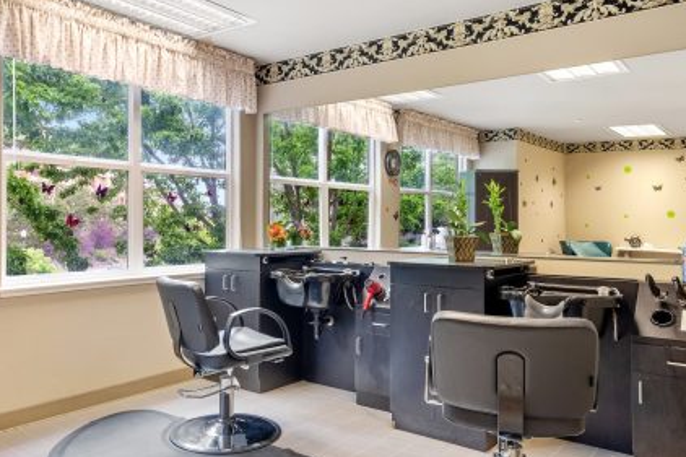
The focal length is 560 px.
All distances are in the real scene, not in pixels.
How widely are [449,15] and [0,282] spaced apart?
317 cm

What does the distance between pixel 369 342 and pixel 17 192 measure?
242 cm

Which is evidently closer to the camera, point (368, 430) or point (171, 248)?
point (368, 430)

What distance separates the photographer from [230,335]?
2793 millimetres

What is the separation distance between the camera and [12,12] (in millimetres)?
3061

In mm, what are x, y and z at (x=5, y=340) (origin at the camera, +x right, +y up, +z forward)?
(-1953, -649, 3166)

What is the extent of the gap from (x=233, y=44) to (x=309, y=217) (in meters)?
1.51

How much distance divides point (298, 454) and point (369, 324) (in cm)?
109

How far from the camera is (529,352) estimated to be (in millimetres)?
1837

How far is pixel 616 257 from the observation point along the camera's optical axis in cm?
325

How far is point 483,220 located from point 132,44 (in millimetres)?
2600

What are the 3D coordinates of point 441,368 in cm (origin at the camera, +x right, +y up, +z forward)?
(35, -49, 200)

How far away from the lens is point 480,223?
12.0 ft

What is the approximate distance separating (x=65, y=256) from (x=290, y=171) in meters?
1.90

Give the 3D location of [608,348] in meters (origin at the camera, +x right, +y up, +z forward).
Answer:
(1.43, -0.65, 3.09)

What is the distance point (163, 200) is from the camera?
4.15 meters

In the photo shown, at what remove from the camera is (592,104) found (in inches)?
136

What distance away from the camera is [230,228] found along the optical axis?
4612mm

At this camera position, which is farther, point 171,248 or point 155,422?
point 171,248

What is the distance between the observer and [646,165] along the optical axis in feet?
10.6

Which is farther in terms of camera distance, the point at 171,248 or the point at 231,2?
the point at 171,248
